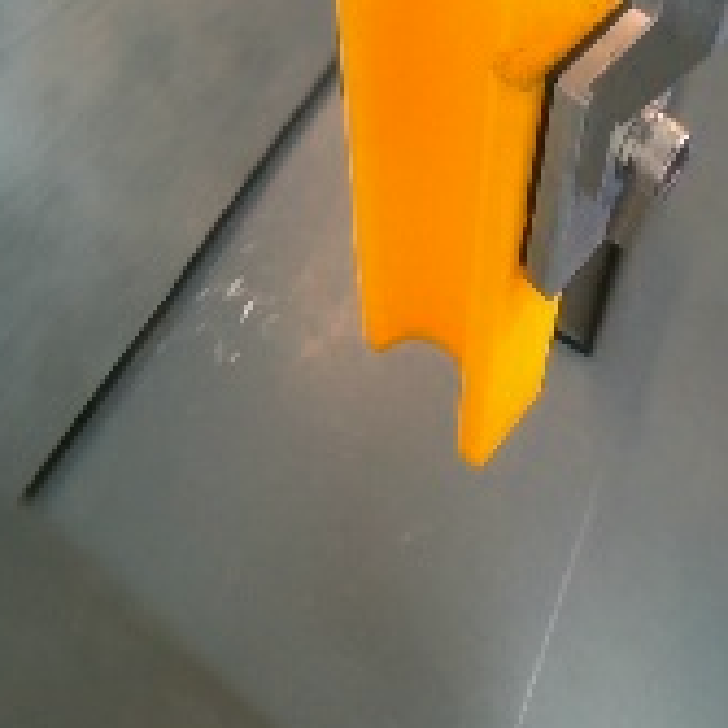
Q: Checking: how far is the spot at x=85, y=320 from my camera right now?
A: ~37.8 cm
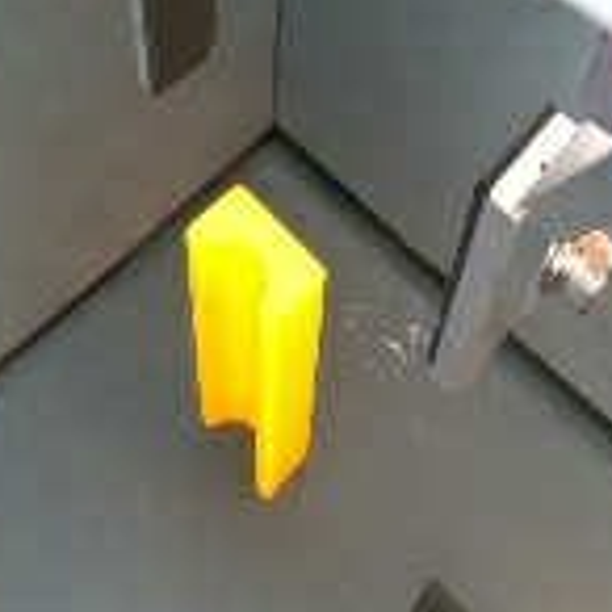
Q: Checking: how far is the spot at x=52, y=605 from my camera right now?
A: ~27.4 cm
